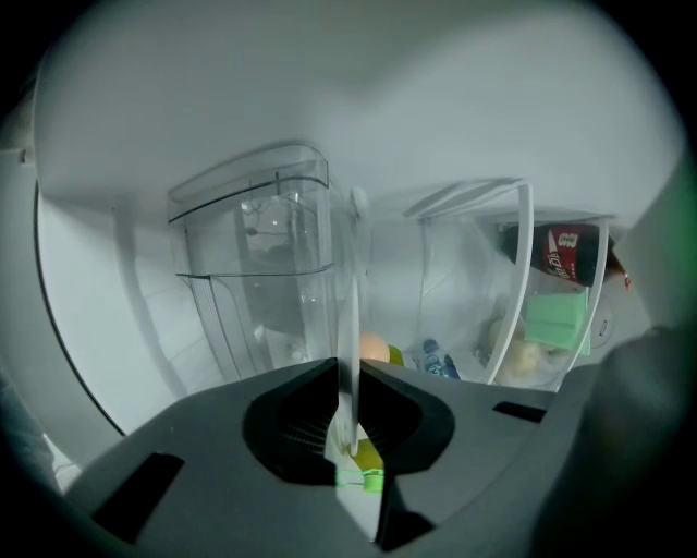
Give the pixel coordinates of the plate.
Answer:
(350, 327)

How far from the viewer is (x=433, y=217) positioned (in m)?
0.342

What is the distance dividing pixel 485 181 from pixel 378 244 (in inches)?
10.76

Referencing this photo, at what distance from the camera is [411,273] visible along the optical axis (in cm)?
39.0

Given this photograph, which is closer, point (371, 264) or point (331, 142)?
point (331, 142)

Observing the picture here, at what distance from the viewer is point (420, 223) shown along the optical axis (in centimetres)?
35.3

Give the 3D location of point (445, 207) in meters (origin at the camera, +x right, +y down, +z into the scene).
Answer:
(0.160, -0.116, 0.229)

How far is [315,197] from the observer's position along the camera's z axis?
9.5 cm

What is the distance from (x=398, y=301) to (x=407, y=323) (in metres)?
0.072

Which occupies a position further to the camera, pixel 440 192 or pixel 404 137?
pixel 440 192

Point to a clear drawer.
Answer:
[255,240]

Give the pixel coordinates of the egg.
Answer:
[375, 348]

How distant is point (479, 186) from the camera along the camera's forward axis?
4.98 inches

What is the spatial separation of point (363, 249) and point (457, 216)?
241 mm

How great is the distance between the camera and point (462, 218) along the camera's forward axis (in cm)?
33.0

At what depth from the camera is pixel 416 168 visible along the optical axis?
11.0cm

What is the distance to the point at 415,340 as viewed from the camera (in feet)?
1.430

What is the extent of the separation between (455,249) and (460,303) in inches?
5.79

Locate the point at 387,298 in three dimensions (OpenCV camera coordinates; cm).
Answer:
(10.5, 4.9, 41.5)

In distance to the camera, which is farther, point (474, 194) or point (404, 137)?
point (474, 194)
